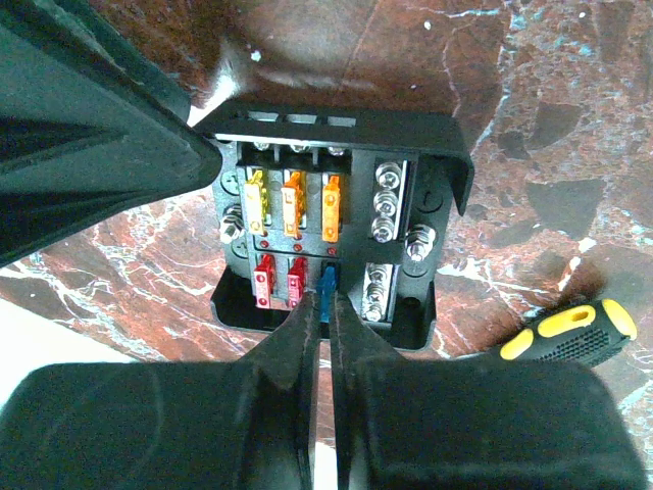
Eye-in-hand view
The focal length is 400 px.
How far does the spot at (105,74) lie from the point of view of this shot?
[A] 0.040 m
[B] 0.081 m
[B] 0.081 m
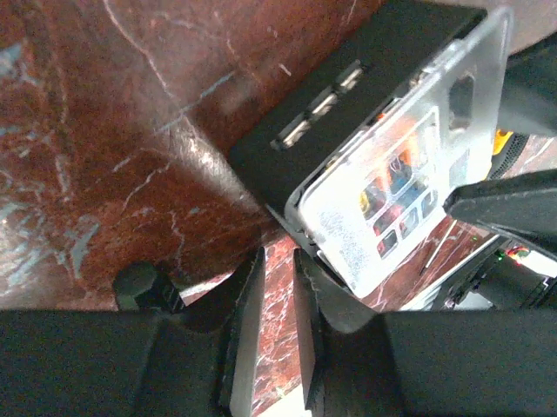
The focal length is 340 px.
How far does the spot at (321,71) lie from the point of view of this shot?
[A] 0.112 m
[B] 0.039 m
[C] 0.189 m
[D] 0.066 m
[A] 0.112 m
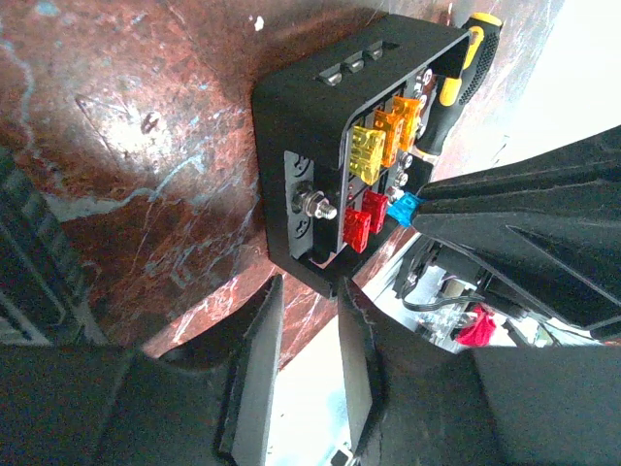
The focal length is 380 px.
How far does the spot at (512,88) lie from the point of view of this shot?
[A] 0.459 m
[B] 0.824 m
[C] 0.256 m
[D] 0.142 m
[A] 0.459 m
